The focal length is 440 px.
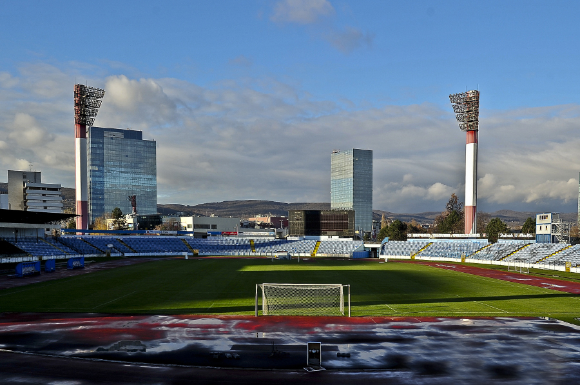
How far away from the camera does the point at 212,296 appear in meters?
34.2

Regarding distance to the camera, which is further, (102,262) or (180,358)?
(102,262)

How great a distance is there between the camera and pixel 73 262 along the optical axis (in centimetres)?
5903

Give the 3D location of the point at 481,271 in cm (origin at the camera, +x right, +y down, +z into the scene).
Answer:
(2714, 1126, 6225)

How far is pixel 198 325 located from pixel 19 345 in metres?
8.11

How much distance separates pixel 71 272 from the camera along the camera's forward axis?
53.5 m

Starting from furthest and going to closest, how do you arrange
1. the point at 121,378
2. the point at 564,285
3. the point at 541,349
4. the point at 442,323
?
the point at 564,285, the point at 442,323, the point at 541,349, the point at 121,378

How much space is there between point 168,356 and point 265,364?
13.2 feet

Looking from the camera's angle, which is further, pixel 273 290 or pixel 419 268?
pixel 419 268

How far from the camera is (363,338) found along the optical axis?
2081 cm

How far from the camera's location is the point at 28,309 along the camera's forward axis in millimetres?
27875

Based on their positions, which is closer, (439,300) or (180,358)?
(180,358)

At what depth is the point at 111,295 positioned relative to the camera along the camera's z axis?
113ft

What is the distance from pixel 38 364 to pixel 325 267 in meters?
54.7

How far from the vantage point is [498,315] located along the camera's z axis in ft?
88.0

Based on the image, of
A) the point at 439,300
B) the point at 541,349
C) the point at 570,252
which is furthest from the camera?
the point at 570,252

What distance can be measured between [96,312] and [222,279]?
2026 cm

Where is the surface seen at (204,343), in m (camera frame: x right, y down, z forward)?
(-3.86, 6.82, 19.83)

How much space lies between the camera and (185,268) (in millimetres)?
60656

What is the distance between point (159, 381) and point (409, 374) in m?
8.83

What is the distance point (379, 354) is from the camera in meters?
18.2

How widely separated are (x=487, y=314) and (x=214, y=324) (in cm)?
1684

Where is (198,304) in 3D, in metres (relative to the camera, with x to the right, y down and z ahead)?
(-6.37, 7.74, 30.41)
